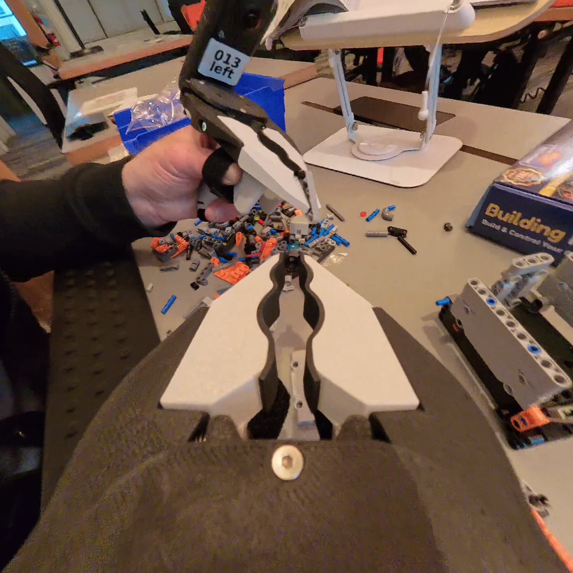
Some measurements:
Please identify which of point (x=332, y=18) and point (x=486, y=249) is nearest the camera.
point (x=486, y=249)
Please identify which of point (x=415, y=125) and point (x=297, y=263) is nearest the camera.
point (x=297, y=263)
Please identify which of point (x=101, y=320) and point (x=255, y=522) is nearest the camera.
point (x=255, y=522)
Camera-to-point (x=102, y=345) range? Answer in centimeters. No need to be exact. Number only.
26
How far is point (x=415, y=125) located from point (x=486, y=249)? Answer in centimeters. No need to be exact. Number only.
34
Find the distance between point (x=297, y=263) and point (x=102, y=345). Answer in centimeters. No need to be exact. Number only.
23
